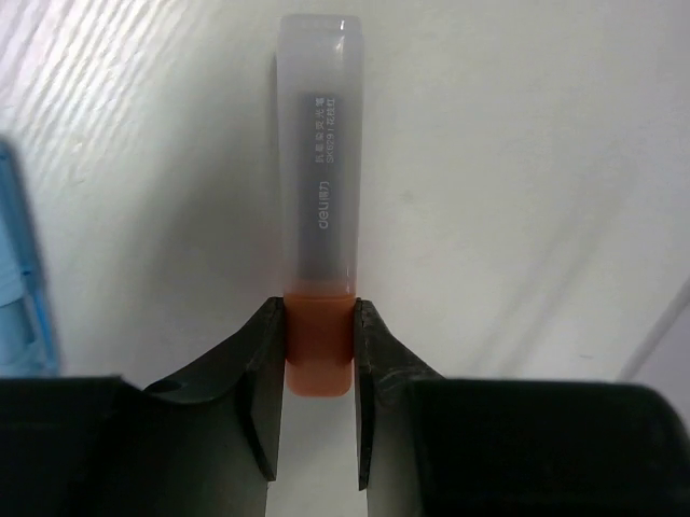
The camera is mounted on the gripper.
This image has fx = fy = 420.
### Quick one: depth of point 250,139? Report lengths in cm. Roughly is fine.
Approximately 15 cm

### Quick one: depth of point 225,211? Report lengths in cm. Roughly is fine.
Approximately 15 cm

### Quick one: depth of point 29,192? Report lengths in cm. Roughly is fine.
Approximately 13 cm

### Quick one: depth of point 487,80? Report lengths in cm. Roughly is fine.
Approximately 17 cm

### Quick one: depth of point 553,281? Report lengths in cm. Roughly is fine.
Approximately 22 cm

